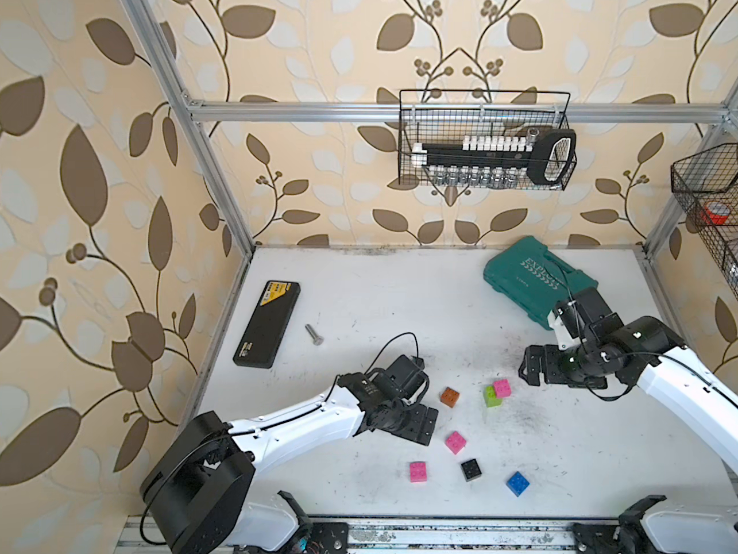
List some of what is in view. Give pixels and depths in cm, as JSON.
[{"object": "lower left pink lego brick", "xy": [418, 470], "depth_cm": 82.3}, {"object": "red tape roll", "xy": [715, 212], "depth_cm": 81.6}, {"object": "black lego brick", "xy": [470, 468], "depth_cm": 82.5}, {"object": "centre pink lego brick", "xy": [455, 442], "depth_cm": 86.9}, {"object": "black socket holder tool", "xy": [548, 157], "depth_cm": 85.6}, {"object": "dark blue lego brick", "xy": [517, 484], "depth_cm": 81.3}]
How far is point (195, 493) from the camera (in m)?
0.447
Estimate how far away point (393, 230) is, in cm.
122.9
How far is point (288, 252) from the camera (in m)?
1.230
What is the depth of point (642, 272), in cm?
117.5
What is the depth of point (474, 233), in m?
1.229
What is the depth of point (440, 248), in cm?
125.1
